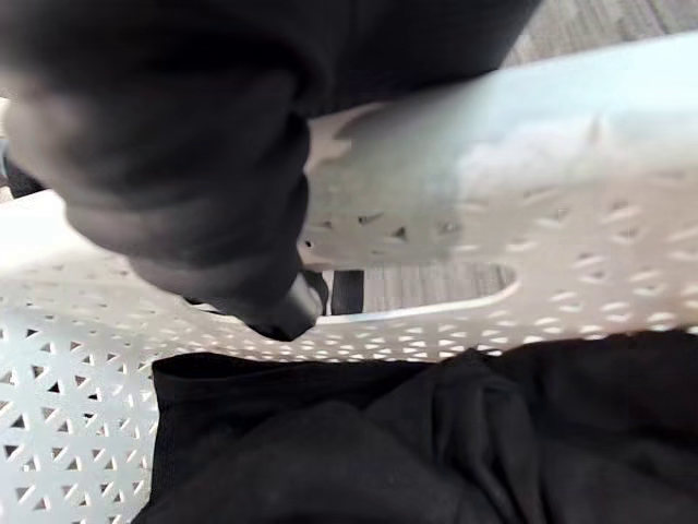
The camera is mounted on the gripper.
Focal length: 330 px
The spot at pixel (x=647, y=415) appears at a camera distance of 143 mm.
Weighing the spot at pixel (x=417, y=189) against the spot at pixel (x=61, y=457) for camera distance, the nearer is the spot at pixel (x=417, y=189).
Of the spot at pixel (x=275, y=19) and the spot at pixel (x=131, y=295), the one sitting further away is the spot at pixel (x=131, y=295).
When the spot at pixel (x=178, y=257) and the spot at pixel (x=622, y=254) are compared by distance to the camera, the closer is the spot at pixel (x=178, y=257).
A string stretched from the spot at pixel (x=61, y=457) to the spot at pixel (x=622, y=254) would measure 264 mm.
